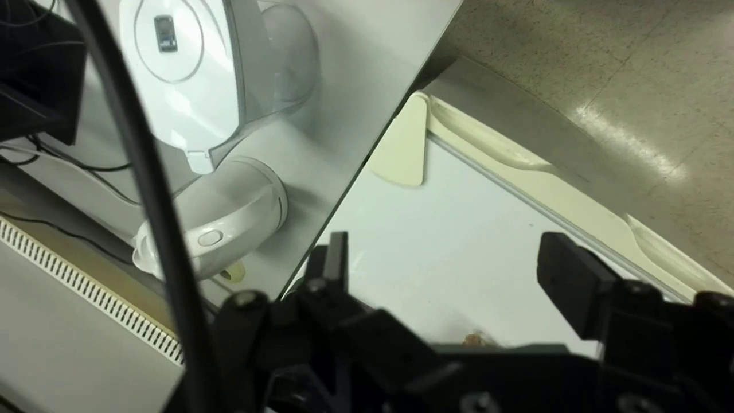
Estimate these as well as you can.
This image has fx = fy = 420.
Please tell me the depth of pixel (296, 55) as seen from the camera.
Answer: The camera depth at pixel (296, 55) is 62.8 cm.
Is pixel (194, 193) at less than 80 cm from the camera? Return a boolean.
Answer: true
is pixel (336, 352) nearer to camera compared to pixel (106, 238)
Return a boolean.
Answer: true
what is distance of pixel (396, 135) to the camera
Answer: The image puts pixel (396, 135) at a depth of 50.5 cm.
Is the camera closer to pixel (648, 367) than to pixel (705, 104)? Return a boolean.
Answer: true
